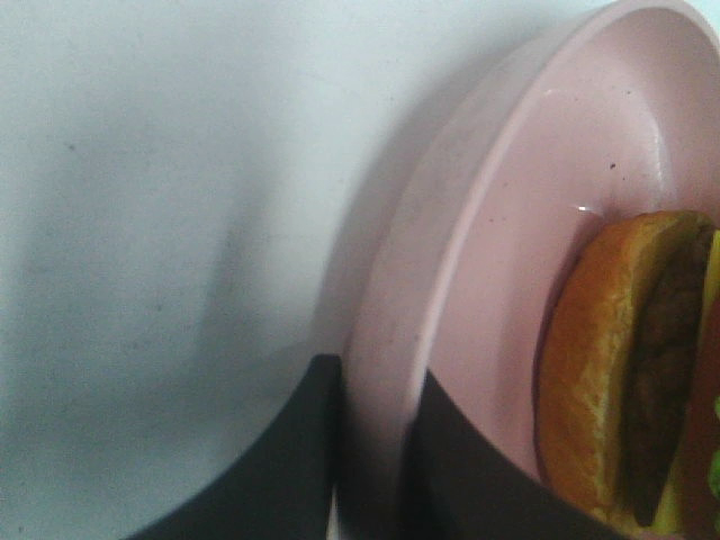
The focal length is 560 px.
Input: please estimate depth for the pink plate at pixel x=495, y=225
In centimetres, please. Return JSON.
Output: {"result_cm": 14.3}
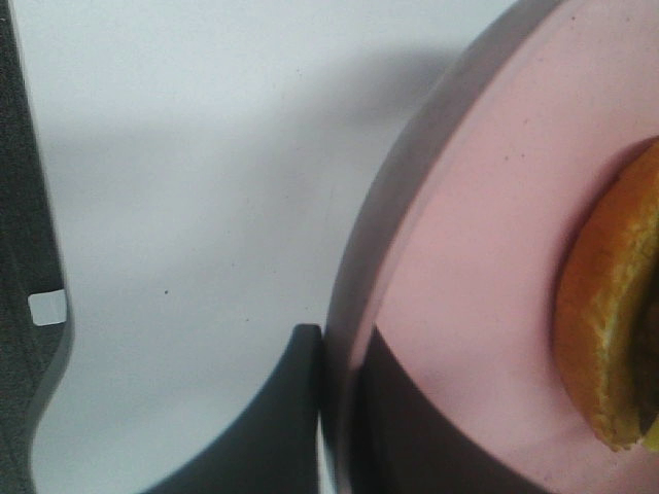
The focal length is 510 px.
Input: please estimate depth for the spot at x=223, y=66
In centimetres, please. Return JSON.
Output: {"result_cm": 19.6}
